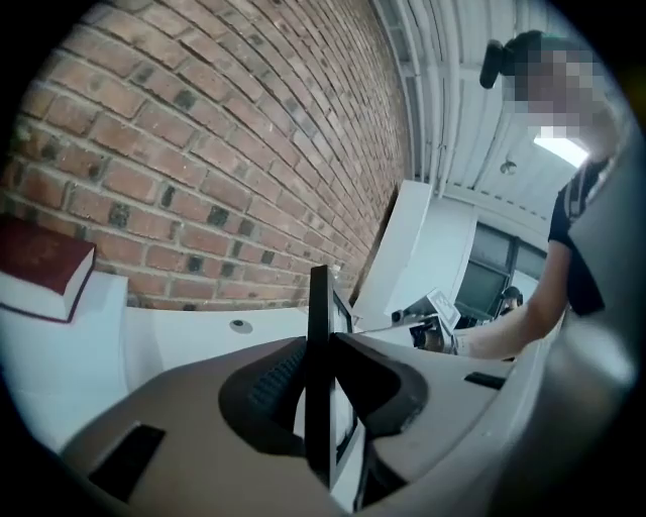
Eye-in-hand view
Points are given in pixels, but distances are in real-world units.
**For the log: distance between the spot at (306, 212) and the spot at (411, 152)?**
1.82 m

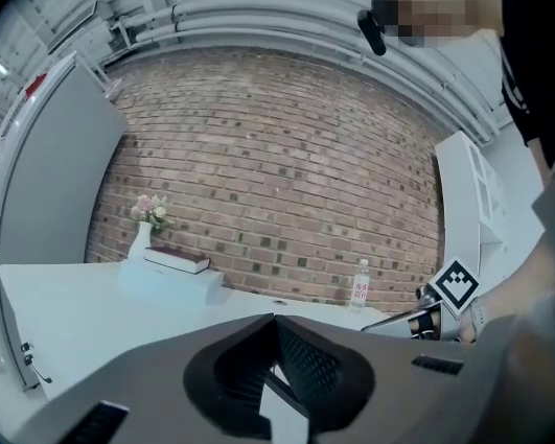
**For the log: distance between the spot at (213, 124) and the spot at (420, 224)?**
1.38 m

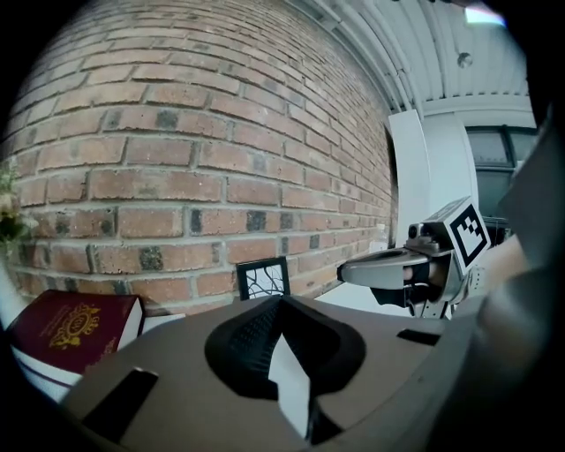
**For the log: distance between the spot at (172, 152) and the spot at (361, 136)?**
0.77 m

